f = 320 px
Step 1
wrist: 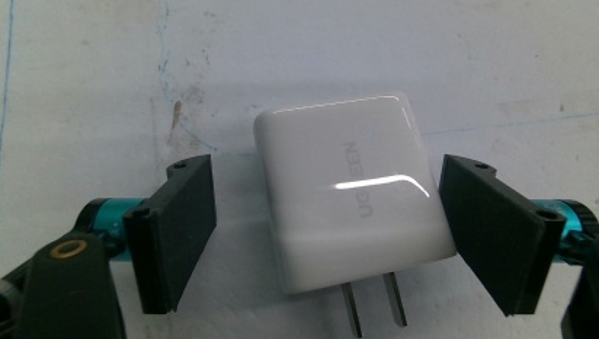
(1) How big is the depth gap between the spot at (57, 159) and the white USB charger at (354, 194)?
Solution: It's 0.8 in deeper.
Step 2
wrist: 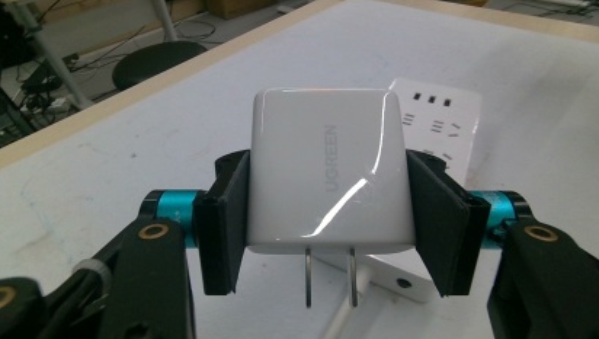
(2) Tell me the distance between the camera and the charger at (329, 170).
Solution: 3.7 in, roughly.
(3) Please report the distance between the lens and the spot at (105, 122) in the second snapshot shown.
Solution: Roughly 14.3 in from the viewpoint.
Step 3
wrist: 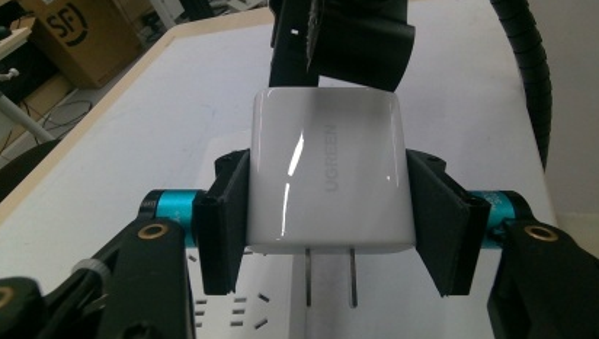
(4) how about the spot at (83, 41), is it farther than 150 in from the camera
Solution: No.
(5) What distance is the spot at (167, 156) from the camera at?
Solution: I'd say 13.4 in.
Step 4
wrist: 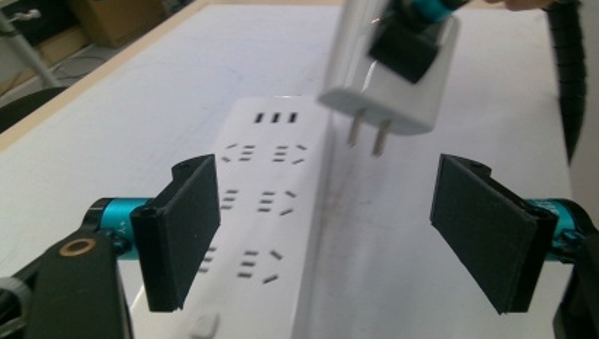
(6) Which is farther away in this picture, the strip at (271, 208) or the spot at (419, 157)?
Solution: The spot at (419, 157), it's more distant.
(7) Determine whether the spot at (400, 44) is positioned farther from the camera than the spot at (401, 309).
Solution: No.
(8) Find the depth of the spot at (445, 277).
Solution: Depth: 7.1 in.
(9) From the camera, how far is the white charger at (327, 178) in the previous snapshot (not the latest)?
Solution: Looks like 3.3 in.
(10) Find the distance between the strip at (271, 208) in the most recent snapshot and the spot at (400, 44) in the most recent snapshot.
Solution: That's roughly 4.7 in.
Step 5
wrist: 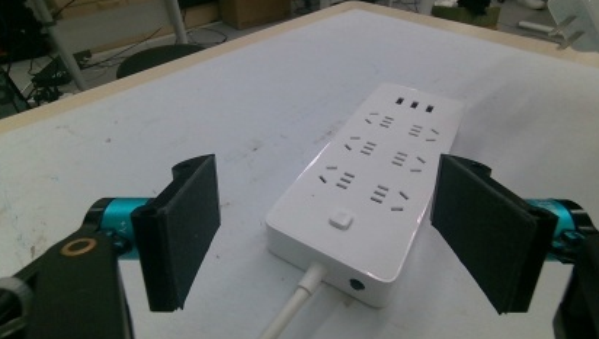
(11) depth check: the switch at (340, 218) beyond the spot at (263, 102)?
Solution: No.
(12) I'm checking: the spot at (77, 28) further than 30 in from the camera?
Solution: Yes.
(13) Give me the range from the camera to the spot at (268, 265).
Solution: The spot at (268, 265) sits about 8.2 in away.
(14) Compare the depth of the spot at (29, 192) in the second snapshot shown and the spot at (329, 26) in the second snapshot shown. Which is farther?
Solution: The spot at (329, 26) in the second snapshot shown.
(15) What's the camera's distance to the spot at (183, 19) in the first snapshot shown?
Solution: 4.9 in or so.
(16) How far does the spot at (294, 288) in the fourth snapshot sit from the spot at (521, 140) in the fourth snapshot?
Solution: Straight line: 8.2 in.
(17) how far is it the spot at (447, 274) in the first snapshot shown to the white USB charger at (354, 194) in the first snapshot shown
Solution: That's roughly 2.0 in.
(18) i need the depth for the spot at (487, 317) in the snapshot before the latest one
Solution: It's 6.4 in away.
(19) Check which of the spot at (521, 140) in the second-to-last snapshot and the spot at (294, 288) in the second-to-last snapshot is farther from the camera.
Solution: The spot at (521, 140) in the second-to-last snapshot, it's more distant.
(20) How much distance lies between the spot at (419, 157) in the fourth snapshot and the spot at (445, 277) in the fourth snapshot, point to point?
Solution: ~3.8 in
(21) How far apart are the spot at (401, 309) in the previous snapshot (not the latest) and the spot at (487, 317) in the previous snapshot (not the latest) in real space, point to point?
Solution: Best guess: 1.7 in.
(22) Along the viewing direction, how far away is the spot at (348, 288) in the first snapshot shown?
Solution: Approximately 3.9 in.
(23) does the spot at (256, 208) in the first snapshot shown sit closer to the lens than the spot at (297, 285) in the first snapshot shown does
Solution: No.
